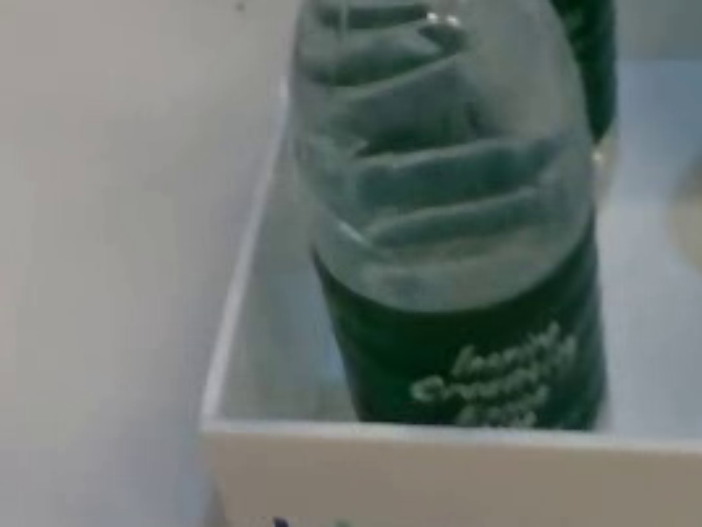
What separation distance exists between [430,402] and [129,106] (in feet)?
0.711

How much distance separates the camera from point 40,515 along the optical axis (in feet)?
1.360

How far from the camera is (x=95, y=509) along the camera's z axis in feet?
1.355

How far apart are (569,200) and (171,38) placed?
252 mm

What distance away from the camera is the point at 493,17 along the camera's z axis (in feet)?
0.915

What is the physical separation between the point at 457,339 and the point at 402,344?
0.012 metres

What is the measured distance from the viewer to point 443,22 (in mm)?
274

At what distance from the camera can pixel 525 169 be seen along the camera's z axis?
0.969 feet

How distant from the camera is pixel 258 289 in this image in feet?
1.175

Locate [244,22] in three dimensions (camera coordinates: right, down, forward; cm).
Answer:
(-3.5, -8.0, 52.9)

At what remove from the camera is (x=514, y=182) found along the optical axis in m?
0.296

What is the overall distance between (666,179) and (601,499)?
0.502 ft

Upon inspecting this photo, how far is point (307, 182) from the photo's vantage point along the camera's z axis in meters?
0.307

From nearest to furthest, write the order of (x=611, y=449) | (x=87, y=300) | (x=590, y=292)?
(x=611, y=449) → (x=590, y=292) → (x=87, y=300)

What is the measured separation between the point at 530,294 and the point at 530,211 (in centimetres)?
2.0

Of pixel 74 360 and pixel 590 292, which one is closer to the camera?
pixel 590 292

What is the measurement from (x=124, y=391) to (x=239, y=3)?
159mm

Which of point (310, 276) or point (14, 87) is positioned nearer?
point (310, 276)

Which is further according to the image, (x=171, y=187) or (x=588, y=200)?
(x=171, y=187)

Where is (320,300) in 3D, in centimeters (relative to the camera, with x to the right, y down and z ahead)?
(-0.8, 0.9, 40.2)

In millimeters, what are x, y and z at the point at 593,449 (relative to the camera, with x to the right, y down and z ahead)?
(47, 36, 307)

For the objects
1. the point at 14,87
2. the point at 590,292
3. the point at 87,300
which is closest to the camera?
the point at 590,292

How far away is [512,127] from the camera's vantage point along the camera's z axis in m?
0.289
